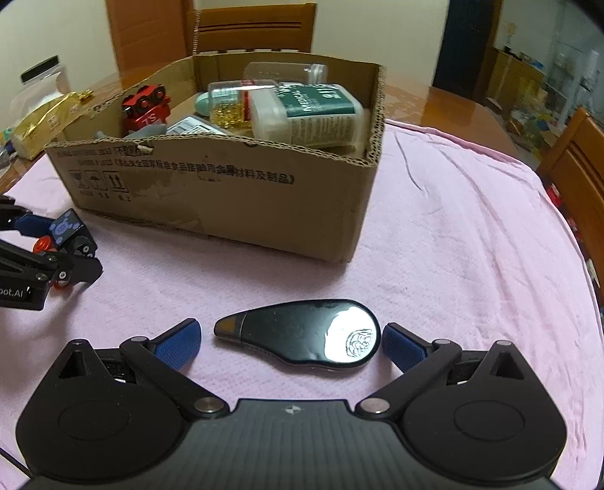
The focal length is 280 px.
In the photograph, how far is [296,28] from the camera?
1.933 ft

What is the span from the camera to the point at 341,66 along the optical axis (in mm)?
270

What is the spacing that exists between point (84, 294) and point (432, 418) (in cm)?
20.8

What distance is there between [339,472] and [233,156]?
0.415 ft

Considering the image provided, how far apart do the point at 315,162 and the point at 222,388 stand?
119 mm

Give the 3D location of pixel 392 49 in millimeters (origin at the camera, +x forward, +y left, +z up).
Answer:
(1411, -665, 1414)

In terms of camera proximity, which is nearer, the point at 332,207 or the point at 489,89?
the point at 332,207

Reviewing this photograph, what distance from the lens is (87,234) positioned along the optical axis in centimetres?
16.3

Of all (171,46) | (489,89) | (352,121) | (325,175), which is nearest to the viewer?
(325,175)

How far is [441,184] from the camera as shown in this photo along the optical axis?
23.1 cm

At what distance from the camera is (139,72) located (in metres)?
0.495

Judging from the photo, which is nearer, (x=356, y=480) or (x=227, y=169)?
(x=356, y=480)

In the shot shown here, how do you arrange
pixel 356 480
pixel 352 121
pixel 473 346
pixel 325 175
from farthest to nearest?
1. pixel 352 121
2. pixel 473 346
3. pixel 325 175
4. pixel 356 480

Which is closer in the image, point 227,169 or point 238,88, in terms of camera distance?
point 227,169

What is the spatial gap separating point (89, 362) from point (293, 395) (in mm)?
98

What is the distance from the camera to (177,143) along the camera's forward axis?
12.3 cm

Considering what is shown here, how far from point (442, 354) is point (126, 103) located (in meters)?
0.311

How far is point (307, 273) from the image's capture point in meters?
0.173

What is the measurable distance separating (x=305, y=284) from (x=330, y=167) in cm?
7.6

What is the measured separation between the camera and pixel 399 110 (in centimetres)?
33.5

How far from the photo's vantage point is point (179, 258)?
17.7cm

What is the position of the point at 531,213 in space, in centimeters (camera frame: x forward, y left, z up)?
(21.5, -25.2, 4.8)

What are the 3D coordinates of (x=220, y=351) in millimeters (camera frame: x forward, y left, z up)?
(142, 40, -50)
